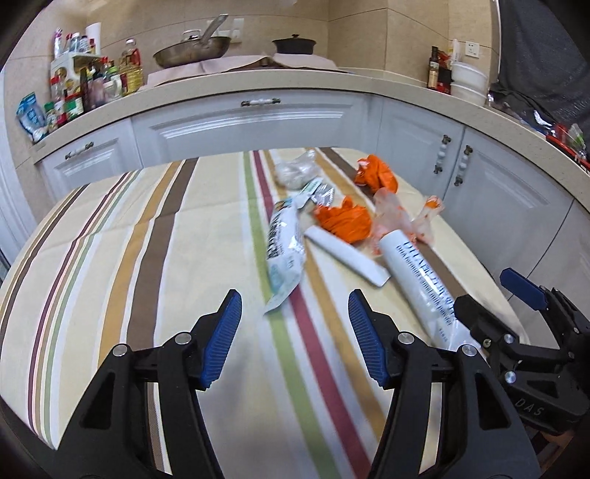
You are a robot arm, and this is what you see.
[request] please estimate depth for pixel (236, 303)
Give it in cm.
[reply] 11.0 cm
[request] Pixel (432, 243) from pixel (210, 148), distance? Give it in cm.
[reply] 64.3 cm
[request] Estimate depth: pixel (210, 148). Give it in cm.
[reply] 62.7 cm
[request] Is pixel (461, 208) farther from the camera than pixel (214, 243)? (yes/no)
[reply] yes
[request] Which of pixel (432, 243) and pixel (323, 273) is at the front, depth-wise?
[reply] pixel (323, 273)
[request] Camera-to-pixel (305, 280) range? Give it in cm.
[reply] 19.7 cm
